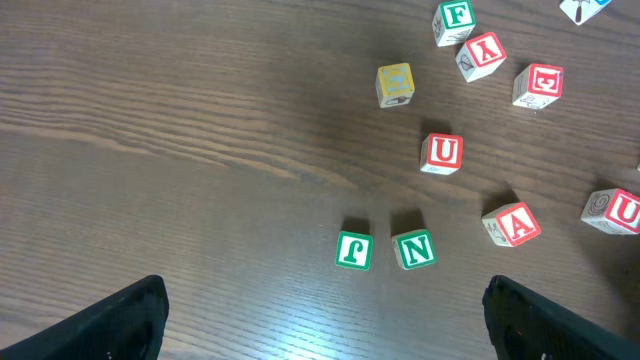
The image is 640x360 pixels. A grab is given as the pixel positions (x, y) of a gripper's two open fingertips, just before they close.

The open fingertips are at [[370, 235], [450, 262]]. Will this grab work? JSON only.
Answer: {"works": false, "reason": "blocked"}

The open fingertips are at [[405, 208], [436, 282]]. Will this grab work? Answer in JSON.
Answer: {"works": true}

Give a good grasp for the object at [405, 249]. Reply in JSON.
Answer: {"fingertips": [[383, 255], [437, 241]]}

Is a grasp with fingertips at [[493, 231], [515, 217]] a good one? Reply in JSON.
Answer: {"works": false, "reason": "too_narrow"}

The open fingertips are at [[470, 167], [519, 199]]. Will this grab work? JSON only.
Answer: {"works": false, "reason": "slips"}

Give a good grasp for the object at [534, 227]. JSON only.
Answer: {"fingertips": [[478, 210], [531, 240]]}

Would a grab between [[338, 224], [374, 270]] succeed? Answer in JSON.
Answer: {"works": true}

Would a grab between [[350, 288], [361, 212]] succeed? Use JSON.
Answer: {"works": true}

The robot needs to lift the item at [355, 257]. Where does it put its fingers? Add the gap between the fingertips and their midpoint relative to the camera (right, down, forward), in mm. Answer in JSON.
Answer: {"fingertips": [[326, 244], [380, 254]], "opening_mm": 52, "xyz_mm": [30, 66, 309]}

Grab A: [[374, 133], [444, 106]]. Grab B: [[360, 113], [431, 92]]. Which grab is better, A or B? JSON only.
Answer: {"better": "B", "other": "misses"}

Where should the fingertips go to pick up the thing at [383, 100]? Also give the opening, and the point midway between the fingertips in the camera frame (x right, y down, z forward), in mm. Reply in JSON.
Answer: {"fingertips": [[366, 94], [417, 86]], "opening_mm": 53, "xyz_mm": [72, -92, 333]}

